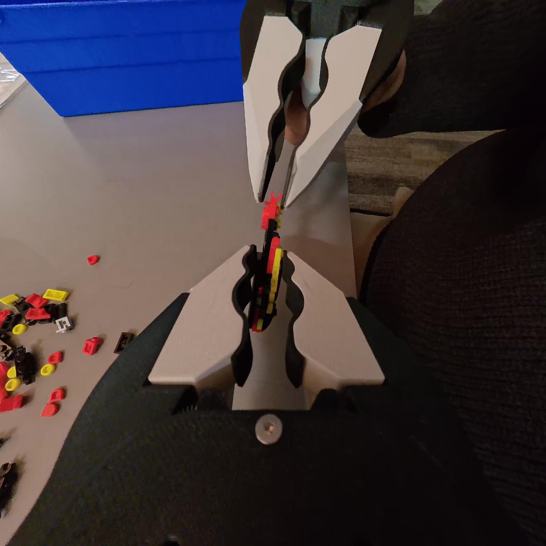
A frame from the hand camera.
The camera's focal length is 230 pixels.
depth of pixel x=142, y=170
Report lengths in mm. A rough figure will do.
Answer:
~265 millimeters
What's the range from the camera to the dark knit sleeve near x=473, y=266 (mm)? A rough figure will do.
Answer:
~151 millimeters
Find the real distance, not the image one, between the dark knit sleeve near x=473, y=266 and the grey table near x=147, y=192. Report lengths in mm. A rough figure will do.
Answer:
~298 millimeters
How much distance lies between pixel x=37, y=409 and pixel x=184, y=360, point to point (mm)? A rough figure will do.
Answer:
~177 millimeters
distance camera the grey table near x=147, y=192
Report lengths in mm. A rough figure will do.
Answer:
~250 millimeters
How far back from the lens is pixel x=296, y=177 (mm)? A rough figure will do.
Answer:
~120 millimeters
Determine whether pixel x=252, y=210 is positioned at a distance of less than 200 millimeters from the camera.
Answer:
no
